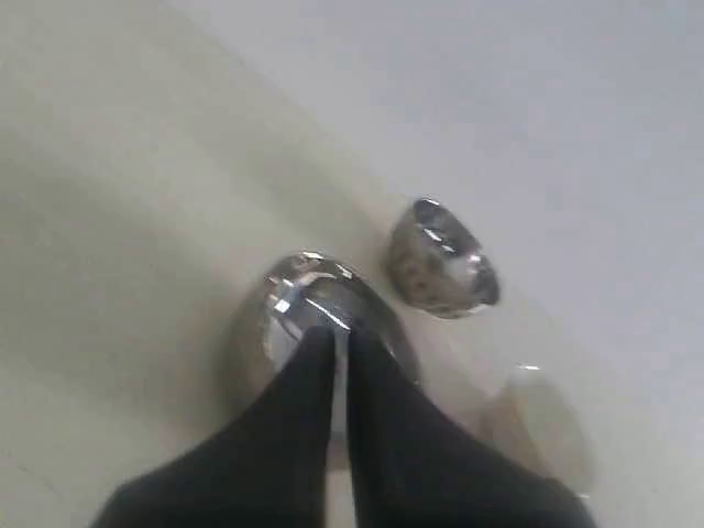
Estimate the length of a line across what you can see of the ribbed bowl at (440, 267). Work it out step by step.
Physical size ≈ 11.9 cm
Edge pixels: (405, 213), (467, 315)
Apparent size = sqrt((467 - 405)^2 + (315 - 213)^2) = 119 px
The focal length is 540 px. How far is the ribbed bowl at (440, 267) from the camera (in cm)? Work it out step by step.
Depth = focal length * physical size / apparent size = 540 * 11.9 / 119 = 54.0 cm
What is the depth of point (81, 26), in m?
0.453
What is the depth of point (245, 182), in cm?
47.4
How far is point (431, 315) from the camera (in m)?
0.559
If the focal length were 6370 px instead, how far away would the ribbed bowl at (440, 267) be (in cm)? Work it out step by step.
Depth = focal length * physical size / apparent size = 6370 * 11.9 / 119 = 637.0 cm
